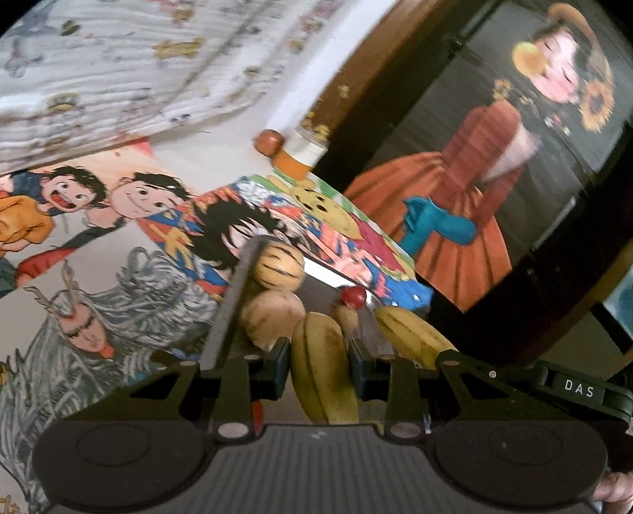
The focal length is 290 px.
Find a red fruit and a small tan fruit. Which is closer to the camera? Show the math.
Red fruit: at (355, 295), depth ≈ 35.8 cm
Small tan fruit: at (271, 316), depth ≈ 22.5 cm
Comparison: 22.5 < 35.8
Closer: small tan fruit
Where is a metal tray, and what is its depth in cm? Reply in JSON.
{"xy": [227, 339], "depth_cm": 21.9}
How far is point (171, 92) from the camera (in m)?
0.278
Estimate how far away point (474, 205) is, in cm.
80.6
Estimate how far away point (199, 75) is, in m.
0.304
